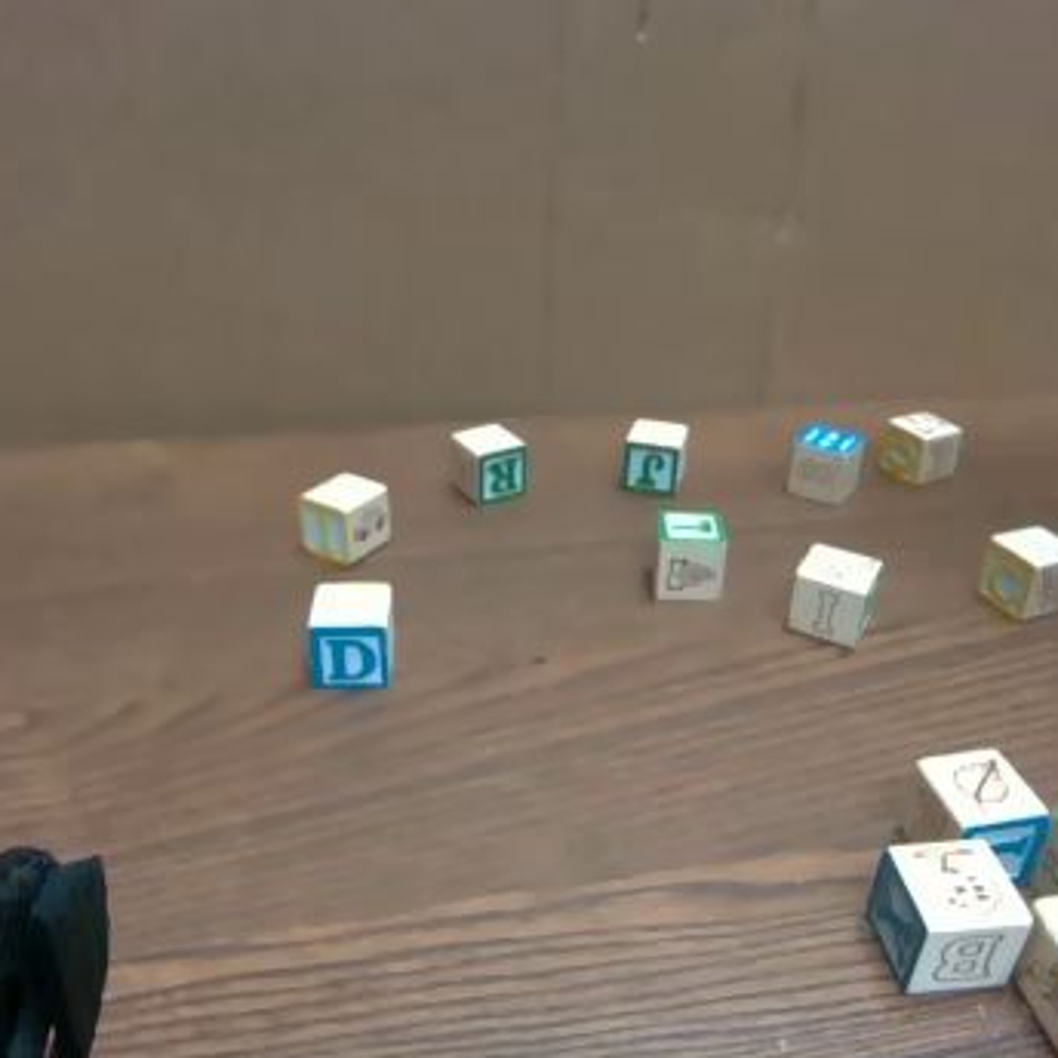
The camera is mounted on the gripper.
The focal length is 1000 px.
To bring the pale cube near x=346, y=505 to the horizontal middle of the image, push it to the right.
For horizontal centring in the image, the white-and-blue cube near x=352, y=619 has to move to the right.
